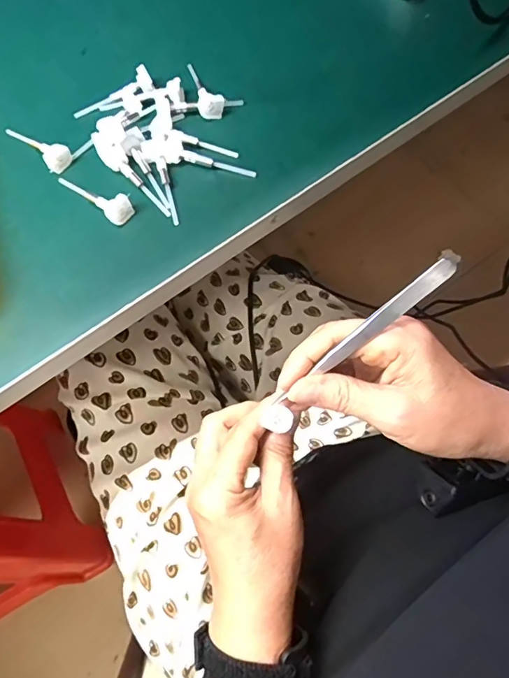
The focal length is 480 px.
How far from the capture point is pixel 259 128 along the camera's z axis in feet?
1.153

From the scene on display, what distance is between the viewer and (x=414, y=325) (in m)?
0.262

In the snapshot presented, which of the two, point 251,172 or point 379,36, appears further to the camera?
point 379,36

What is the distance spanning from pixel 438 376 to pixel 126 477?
29.0cm

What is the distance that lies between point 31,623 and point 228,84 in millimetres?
957

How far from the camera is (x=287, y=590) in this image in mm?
270

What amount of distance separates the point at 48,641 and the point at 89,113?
907mm

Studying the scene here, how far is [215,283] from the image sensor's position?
0.528 metres

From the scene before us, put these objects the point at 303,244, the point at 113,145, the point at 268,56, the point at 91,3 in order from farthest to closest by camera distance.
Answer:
the point at 303,244, the point at 91,3, the point at 268,56, the point at 113,145

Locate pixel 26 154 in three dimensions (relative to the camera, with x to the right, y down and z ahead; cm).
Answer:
(-17.1, -13.8, 35.6)

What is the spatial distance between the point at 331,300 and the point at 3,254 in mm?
336

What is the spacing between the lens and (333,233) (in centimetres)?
110.0

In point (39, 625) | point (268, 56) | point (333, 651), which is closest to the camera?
point (333, 651)

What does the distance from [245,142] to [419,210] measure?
75.0 cm

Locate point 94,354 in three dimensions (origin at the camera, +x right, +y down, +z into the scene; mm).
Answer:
(-149, 15, 443)

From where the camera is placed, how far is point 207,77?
37.2cm

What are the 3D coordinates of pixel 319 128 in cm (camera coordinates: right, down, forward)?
(4.8, -15.5, 35.0)

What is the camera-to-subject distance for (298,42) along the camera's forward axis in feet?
1.260

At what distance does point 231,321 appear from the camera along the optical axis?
51.7cm

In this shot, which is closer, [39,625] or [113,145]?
[113,145]

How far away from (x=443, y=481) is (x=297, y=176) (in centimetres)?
22.8

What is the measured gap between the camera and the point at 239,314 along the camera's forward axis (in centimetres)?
51.5

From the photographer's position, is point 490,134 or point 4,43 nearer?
point 4,43
